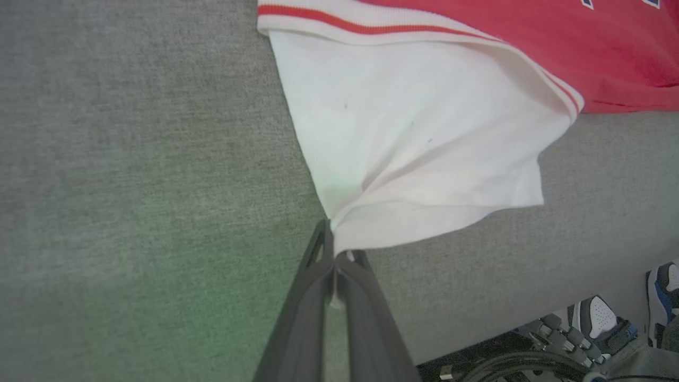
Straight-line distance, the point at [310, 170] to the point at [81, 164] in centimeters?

7.8 centimeters.

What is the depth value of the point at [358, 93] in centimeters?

10.8 centimeters.

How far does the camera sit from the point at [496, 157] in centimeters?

12.9 centimeters.

